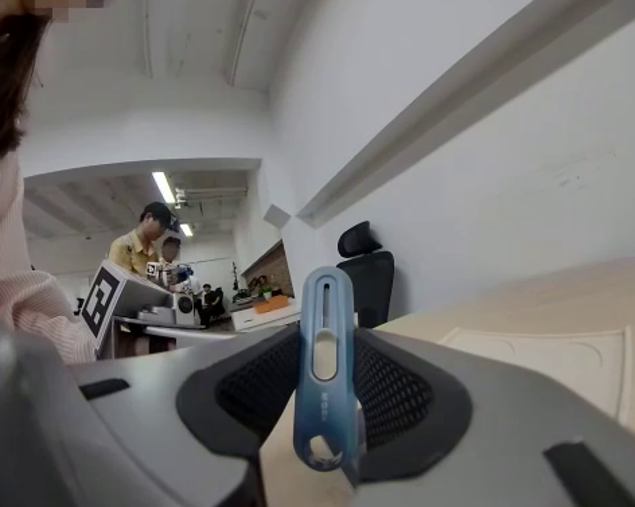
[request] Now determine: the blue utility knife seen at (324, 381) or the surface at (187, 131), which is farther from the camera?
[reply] The surface at (187, 131)
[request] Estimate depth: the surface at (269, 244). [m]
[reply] 2.75 meters
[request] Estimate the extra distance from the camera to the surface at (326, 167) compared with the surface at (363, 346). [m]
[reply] 1.04 meters
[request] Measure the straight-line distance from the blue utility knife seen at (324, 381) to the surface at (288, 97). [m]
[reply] 1.91 meters
